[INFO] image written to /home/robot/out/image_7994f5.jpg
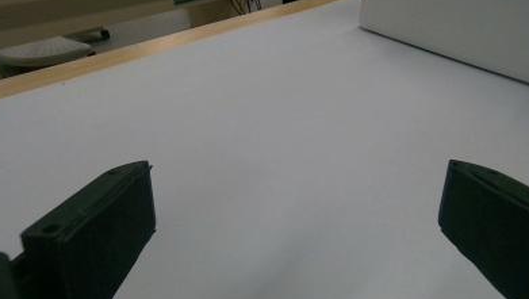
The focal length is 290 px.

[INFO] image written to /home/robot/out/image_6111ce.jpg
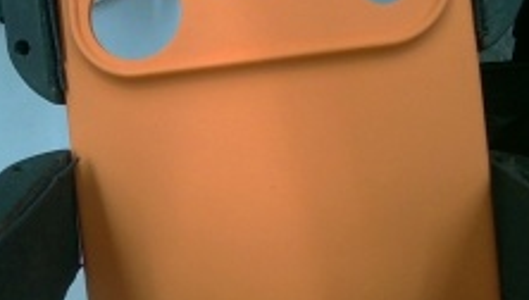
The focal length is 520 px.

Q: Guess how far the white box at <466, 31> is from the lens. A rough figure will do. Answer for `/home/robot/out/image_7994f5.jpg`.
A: The camera is 34 centimetres from the white box at <466, 31>.
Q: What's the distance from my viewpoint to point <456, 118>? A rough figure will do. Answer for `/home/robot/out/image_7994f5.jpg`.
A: Its depth is about 28 centimetres.
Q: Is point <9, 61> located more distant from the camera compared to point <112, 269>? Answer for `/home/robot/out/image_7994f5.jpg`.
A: yes
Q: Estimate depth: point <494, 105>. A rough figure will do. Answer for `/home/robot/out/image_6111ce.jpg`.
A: It's about 40 centimetres away.
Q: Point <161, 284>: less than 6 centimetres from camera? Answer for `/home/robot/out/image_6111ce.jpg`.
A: no
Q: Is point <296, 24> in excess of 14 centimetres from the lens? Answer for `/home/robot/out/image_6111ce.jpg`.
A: no
